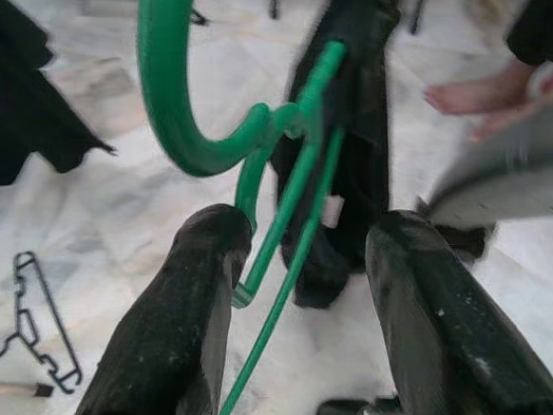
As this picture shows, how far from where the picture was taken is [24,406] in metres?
0.77

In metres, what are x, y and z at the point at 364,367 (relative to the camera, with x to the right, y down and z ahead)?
(0.170, 0.310, 0.731)

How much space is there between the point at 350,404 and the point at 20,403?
677 mm

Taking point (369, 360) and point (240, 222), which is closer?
point (240, 222)

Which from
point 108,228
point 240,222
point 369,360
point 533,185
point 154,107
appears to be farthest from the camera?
point 108,228

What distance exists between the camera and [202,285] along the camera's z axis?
0.211 ft

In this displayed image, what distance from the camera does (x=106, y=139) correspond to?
1009 millimetres

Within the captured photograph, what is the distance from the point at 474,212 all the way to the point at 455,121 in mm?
640

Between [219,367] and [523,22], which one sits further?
[523,22]

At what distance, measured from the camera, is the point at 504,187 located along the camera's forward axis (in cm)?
33.5

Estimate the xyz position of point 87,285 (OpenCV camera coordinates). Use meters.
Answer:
(-0.433, 0.179, 0.862)

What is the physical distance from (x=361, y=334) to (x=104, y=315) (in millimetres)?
556

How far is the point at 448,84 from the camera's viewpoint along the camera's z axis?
0.96m

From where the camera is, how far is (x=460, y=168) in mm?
390

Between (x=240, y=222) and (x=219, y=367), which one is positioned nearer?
(x=219, y=367)

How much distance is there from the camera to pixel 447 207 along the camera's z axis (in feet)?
1.38

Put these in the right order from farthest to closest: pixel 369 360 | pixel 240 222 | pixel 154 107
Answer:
pixel 369 360 → pixel 240 222 → pixel 154 107

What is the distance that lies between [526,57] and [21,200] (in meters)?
1.24

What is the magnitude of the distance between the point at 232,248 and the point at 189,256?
0.042 ft

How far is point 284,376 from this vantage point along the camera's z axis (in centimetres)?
74.1

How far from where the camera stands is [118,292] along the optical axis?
85.0cm

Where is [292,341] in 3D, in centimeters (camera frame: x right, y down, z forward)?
(3.1, 27.3, 76.7)

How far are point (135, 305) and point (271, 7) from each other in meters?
1.24
